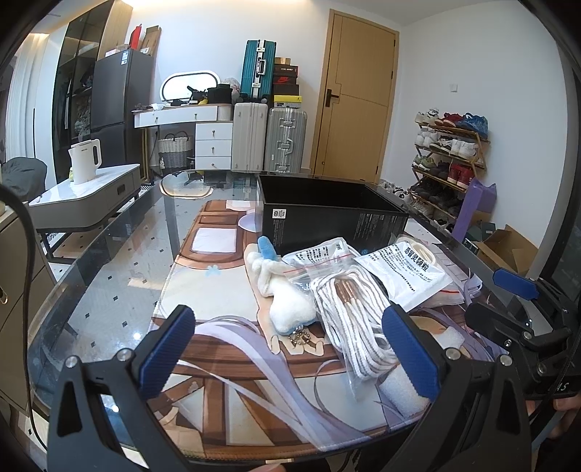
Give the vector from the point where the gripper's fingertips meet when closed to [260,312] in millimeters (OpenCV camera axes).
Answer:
(-24, 26, 54)

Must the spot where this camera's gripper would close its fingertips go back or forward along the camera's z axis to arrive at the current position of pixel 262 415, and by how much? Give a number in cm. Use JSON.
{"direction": "back", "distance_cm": 2.5}

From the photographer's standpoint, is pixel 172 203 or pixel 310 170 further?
pixel 310 170

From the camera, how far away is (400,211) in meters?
0.250

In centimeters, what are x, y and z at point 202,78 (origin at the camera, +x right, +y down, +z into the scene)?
(-88.0, -165.0, 168.9)

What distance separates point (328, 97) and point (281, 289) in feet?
8.276

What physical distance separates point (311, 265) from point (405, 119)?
2.612 m

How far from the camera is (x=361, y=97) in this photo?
2085mm

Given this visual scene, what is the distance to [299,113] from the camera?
5.585ft

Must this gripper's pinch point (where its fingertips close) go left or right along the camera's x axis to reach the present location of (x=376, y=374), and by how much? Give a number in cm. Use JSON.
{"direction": "right", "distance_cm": 5.9}

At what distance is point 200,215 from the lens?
1.105ft

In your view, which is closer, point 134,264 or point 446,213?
point 134,264

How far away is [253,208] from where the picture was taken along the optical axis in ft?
1.247

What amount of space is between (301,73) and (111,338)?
8.453ft

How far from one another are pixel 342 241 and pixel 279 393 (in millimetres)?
158

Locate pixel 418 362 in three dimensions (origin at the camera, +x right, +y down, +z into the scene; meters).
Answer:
(0.051, 0.048, 0.068)

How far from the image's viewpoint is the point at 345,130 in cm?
228.3

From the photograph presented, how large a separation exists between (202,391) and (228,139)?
1.998m

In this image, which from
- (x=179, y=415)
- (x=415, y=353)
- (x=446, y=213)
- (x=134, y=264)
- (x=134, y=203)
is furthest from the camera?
(x=446, y=213)

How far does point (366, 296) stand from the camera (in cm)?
17.0

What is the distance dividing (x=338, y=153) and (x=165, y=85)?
6.939 feet

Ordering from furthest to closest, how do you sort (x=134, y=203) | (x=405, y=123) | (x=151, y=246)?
(x=405, y=123) → (x=134, y=203) → (x=151, y=246)

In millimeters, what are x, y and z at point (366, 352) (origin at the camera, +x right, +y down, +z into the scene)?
(52, 75, 131)

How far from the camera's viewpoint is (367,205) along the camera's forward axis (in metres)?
0.326

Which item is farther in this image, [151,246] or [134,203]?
[134,203]

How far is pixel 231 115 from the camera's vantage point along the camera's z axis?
67.07 inches

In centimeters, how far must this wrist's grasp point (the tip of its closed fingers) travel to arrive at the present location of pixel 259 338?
5.4
